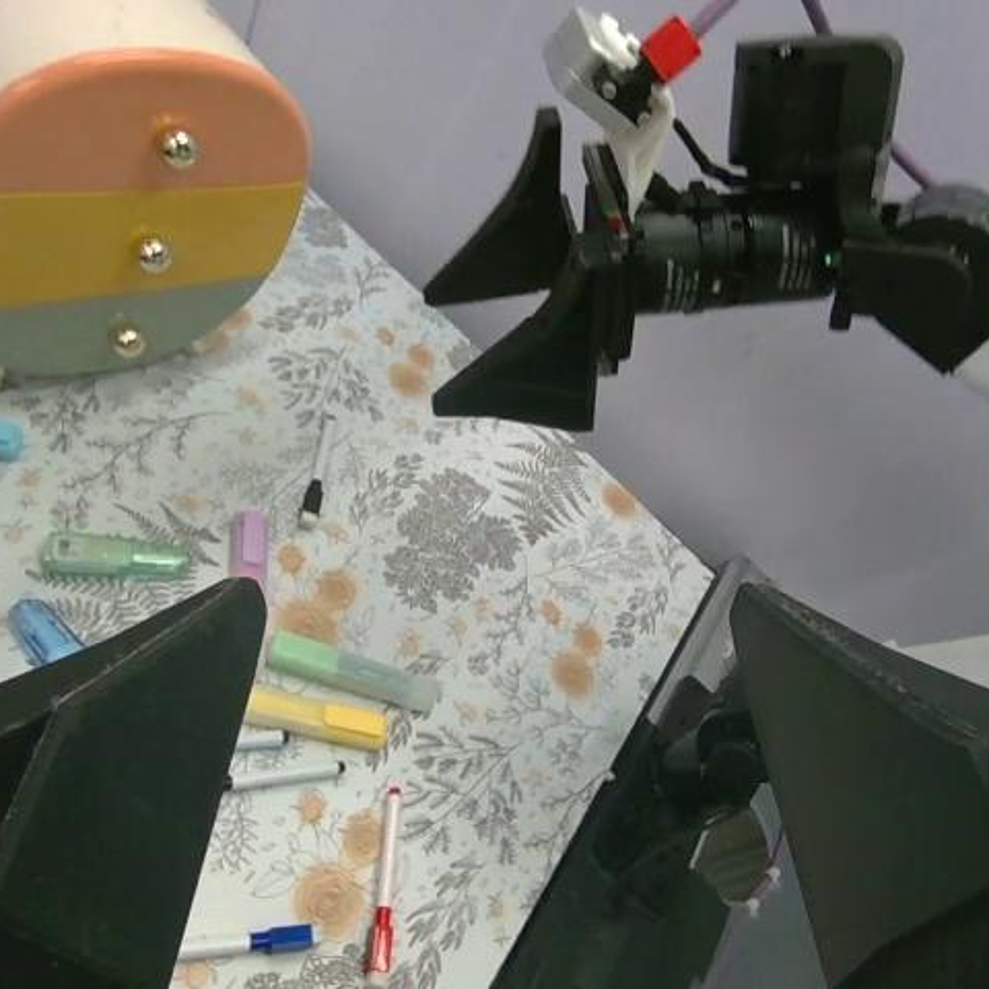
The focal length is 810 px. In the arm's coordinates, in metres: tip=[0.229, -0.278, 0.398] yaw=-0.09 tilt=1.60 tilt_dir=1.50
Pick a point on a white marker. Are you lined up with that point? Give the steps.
White marker: pixel (301, 773)
Going straight down, the gripper lands at: (110, 977)
Error right in the picture: about 0.073 m
Error up in the picture: about 0.117 m
Picture right, in the arm's axes = (cos(yaw), sin(yaw)) = (cos(-0.09), sin(-0.09)) = (0.996, -0.090)
Picture up, in the arm's axes = (-sin(yaw), cos(yaw)) = (0.090, 0.996)
Move = error right * picture right + error up * picture up = 0.073 * (0.996, -0.090) + 0.117 * (0.090, 0.996) = (0.083, 0.110) m
Target = tip + move = (0.229, -0.278) + (0.083, 0.110) = (0.312, -0.168) m
Length of the move = sqrt(0.083^2 + 0.110^2) = 0.138 m
Lined up (within 0.02 m)? 0.138 >= 0.02, so no
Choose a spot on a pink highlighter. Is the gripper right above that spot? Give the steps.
Pink highlighter: pixel (252, 540)
Going straight down, the gripper lands at: (110, 977)
Error right in the picture: about 0.006 m
Error up in the picture: about 0.263 m
Picture right, in the arm's axes = (cos(yaw), sin(yaw)) = (cos(-0.09), sin(-0.09)) = (0.996, -0.090)
Picture up, in the arm's axes = (-sin(yaw), cos(yaw)) = (0.090, 0.996)
Move = error right * picture right + error up * picture up = 0.006 * (0.996, -0.090) + 0.263 * (0.090, 0.996) = (0.030, 0.261) m
Target = tip + move = (0.229, -0.278) + (0.030, 0.261) = (0.259, -0.017) m
Length of the move = sqrt(0.030^2 + 0.261^2) = 0.263 m
Lined up (within 0.02 m)? 0.263 >= 0.02, so no
